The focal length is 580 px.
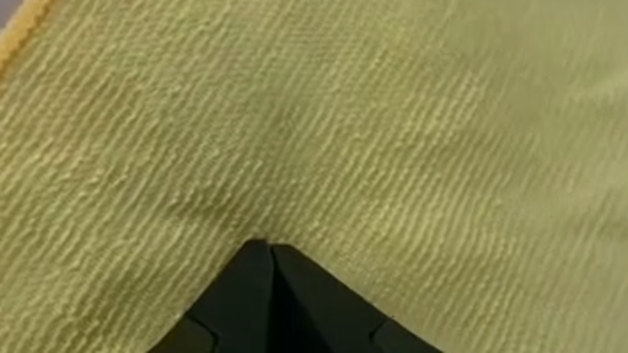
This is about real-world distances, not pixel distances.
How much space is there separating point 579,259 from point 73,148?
9.9 centimetres

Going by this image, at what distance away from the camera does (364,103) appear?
0.11 meters

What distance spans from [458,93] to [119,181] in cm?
6.8

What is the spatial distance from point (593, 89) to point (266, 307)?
0.09m

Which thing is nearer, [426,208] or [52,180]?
[52,180]

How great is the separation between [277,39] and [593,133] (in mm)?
69

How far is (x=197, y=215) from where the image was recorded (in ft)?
0.32

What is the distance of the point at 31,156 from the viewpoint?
0.09m

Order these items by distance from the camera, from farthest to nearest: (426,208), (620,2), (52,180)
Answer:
(620,2)
(426,208)
(52,180)

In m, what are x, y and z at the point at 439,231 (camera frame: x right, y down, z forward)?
(0.023, 0.010, 0.113)

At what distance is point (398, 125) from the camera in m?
0.11

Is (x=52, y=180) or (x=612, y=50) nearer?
(x=52, y=180)

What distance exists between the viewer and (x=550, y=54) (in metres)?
0.13

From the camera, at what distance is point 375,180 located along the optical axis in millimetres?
111

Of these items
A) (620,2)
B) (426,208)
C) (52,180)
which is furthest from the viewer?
(620,2)

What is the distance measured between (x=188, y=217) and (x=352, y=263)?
0.102 feet

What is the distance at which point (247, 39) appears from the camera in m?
0.10

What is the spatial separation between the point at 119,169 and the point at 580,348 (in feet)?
0.31

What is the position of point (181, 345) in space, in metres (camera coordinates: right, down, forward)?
(-0.015, 0.019, 0.065)

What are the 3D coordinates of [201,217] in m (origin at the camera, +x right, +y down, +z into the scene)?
(-0.020, 0.007, 0.099)

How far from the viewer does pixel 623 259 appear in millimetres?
125

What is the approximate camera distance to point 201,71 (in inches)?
3.96
